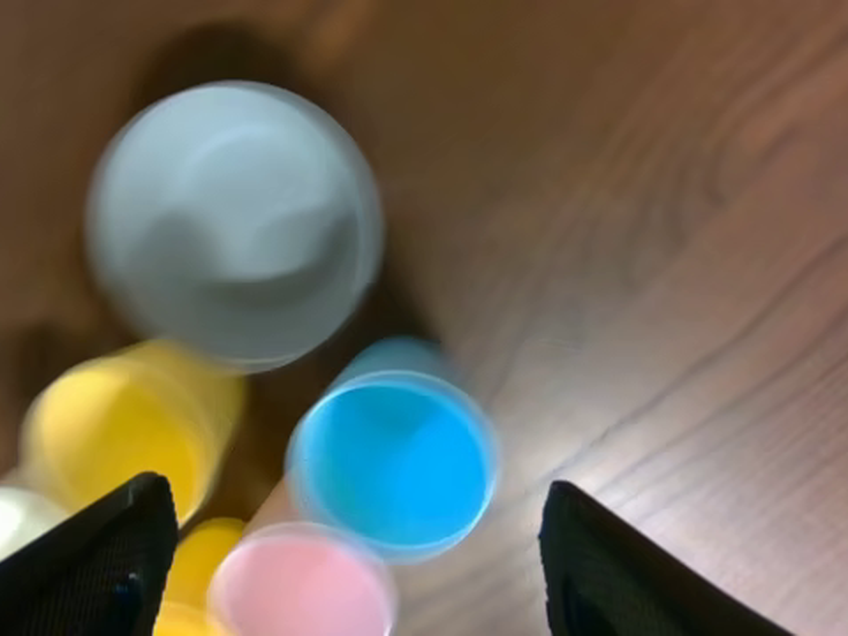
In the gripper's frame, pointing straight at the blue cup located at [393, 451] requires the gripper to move down.
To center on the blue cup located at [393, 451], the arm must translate right.
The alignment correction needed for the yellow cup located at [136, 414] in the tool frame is 86 millimetres to the left and 60 millimetres down.
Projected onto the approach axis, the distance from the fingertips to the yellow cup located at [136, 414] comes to 119 millimetres.
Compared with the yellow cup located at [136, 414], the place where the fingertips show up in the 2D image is lower.
